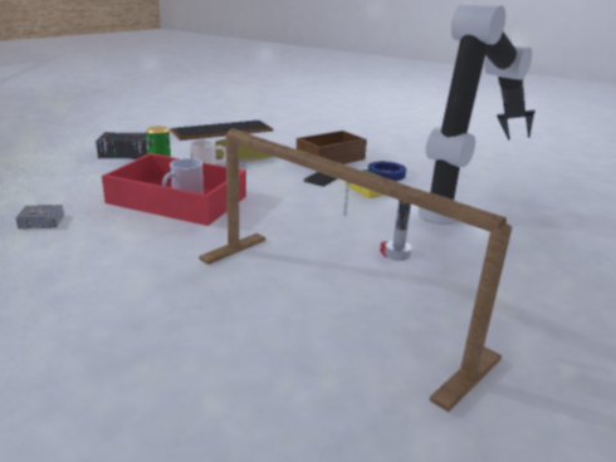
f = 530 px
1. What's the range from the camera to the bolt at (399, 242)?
That's 79.9 centimetres.
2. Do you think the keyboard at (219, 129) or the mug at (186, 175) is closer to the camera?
Going with the mug.
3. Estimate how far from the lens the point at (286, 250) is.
112.8 centimetres from the camera.
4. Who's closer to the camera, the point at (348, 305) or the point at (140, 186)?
That's the point at (348, 305).
